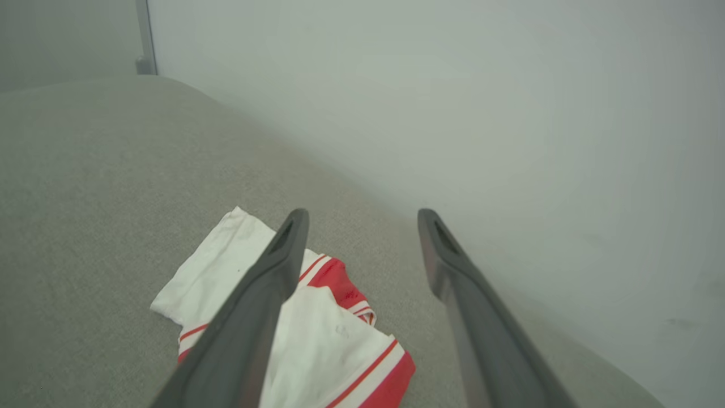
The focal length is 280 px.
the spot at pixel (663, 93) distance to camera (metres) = 0.336
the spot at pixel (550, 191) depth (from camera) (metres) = 0.457
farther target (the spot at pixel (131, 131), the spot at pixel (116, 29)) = spot at pixel (116, 29)
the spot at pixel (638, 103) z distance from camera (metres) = 0.354
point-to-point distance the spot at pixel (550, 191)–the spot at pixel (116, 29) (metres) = 1.169
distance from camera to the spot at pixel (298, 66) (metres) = 0.608
